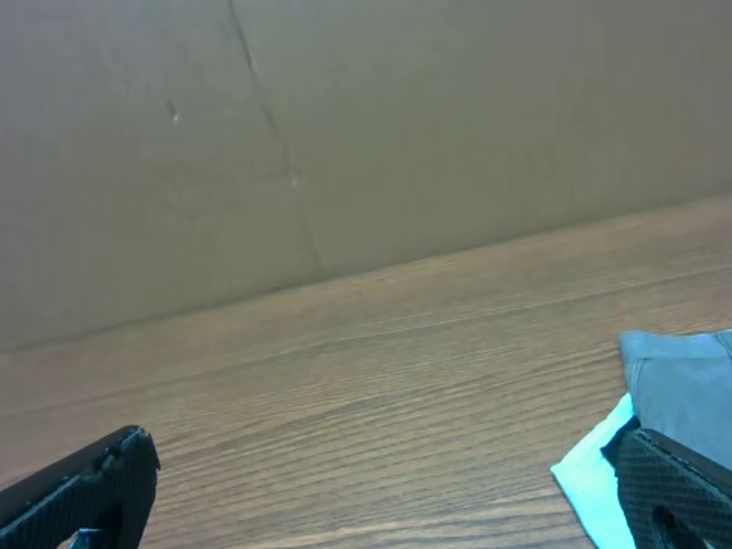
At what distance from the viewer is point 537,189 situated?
2.007 ft

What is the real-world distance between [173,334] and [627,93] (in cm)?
62.0

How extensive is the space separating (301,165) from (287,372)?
0.825 ft

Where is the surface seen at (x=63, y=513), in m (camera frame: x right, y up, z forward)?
(-0.043, -0.034, 0.071)

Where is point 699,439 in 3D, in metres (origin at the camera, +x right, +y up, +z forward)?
(0.199, -0.099, 0.285)

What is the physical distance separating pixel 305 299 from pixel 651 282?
38.5 centimetres

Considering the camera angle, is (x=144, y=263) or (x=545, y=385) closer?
(x=545, y=385)

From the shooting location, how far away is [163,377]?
53.5 centimetres

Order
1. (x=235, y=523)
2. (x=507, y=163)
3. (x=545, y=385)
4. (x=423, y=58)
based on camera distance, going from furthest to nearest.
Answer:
(x=507, y=163), (x=423, y=58), (x=545, y=385), (x=235, y=523)

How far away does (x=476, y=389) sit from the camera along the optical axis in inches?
15.40

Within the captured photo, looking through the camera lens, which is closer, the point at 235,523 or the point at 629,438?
the point at 629,438

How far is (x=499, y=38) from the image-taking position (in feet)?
1.761

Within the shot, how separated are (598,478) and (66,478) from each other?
0.967 feet

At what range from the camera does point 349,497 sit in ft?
1.078

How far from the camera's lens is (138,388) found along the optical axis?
1.735 ft

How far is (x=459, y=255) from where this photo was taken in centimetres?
62.7

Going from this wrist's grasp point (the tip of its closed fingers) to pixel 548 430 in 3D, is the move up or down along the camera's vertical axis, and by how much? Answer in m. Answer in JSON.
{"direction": "down", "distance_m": 0.073}

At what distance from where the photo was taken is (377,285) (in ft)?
1.993

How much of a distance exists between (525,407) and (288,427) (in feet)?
0.621

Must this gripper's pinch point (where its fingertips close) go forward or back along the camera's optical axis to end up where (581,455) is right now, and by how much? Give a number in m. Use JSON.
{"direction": "forward", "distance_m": 0.211}

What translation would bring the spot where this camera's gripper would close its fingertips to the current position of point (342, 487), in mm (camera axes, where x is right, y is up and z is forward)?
(-20, -111, 243)

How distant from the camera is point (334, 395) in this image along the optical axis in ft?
1.418

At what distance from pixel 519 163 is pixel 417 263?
176 millimetres

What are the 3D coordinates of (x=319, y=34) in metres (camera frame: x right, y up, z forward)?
(-0.050, 0.259, 0.533)

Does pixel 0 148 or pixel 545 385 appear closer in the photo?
pixel 545 385

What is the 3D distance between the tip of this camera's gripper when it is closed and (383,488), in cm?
25.7

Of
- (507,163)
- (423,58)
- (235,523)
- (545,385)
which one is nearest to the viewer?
(235,523)
